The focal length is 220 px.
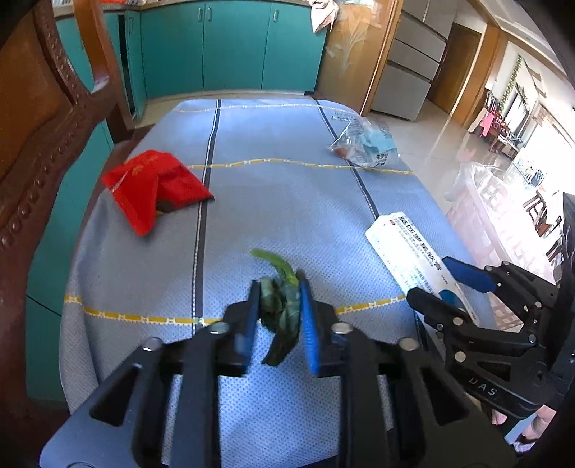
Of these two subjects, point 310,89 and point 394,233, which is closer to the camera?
point 394,233

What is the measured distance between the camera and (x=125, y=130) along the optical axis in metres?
0.222

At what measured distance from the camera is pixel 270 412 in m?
0.096

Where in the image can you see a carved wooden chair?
[43,108]

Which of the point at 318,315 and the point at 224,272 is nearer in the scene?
the point at 318,315

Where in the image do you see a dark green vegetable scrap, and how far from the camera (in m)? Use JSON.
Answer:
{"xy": [284, 313], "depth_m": 0.104}

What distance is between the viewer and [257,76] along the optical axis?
123.6 cm

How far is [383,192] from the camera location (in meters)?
0.215

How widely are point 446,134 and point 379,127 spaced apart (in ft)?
8.796

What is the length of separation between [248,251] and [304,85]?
1657mm

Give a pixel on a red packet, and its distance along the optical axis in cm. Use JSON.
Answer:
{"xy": [151, 187], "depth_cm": 14.3}

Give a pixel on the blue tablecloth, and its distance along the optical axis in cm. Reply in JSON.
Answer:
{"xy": [288, 202], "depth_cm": 18.8}

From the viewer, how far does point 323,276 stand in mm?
151

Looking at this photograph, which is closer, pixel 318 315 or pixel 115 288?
pixel 318 315

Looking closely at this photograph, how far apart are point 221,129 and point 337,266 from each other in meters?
0.212

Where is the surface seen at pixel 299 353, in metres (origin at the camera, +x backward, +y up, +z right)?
(-0.120, -0.073, 0.013)

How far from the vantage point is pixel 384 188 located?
22.0cm

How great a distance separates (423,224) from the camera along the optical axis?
0.641ft

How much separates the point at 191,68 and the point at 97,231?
57.51 inches

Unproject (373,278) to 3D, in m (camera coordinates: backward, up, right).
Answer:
(-0.154, -0.035, 0.072)

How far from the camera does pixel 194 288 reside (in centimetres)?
13.4
